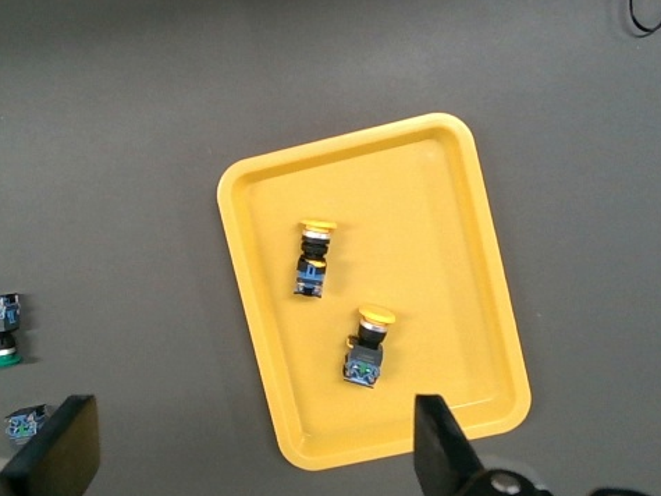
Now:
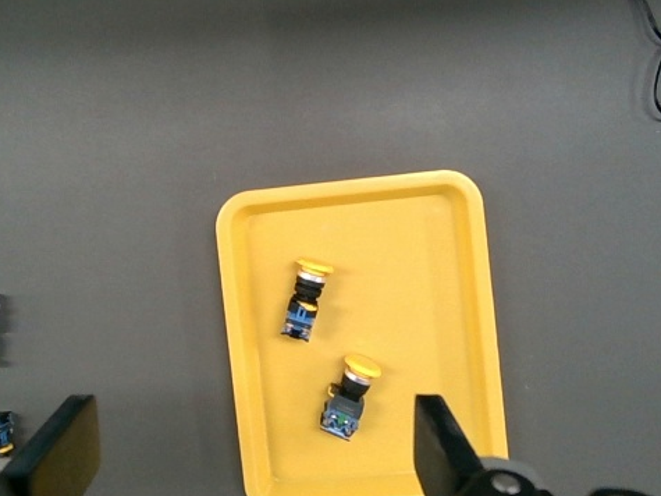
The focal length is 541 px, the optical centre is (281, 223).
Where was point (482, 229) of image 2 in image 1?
[476, 166]
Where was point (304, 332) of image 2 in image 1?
[315, 289]
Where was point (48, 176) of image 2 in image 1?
[48, 172]
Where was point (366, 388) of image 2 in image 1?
[383, 335]
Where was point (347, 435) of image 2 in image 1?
[370, 383]
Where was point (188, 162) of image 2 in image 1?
[182, 140]
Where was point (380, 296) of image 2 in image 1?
[385, 245]
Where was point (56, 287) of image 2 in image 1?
[71, 279]
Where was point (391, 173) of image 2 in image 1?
[381, 124]
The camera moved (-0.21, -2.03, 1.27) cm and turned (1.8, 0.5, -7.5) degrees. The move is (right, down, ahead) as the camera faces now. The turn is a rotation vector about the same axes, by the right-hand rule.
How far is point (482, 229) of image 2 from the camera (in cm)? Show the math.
Match in image 1: (476, 166)
Lens distortion: small
Corrected for the turn = (476, 166) rotated by (-1.8, -0.5, 7.5) degrees = (475, 209)
Parallax in y = 209 - 229 = -20 px
Pixels from centre = 209 - 223 = -14 px
Depth = (focal length * move down - pixels from centre * move ahead) / parallax = (541 * (-2.03) - (-14) * 1.27) / (-20) = (-1098.23 - (-17.78)) / (-20) = -1080.45 / (-20) = 54.0 cm
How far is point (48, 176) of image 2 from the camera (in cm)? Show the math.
Match in image 1: (48, 172)
Lens distortion: small
Corrected for the turn = (48, 172) rotated by (-1.8, -0.5, 7.5) degrees = (51, 159)
Parallax in y = 159 - 176 = -17 px
Pixels from centre = 159 - 223 = -64 px
Depth = (focal length * move down - pixels from centre * move ahead) / parallax = (541 * (-2.03) - (-64) * 1.27) / (-17) = (-1098.23 - (-81.28)) / (-17) = -1016.95 / (-17) = 59.8 cm
